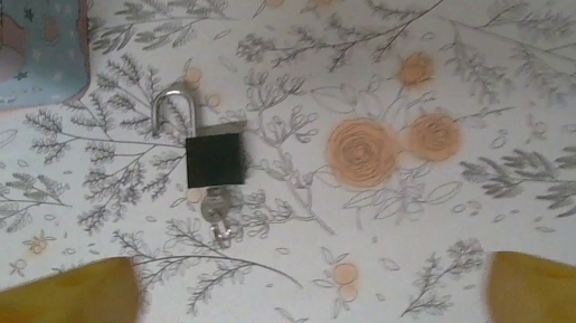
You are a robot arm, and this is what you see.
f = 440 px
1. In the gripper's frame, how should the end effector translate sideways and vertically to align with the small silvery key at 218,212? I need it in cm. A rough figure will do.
left: 5 cm / down: 8 cm
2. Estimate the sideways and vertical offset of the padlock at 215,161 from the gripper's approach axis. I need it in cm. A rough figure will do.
left: 5 cm / down: 5 cm
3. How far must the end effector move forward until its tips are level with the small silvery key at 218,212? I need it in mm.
122 mm
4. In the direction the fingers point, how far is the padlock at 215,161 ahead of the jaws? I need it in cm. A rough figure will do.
13 cm
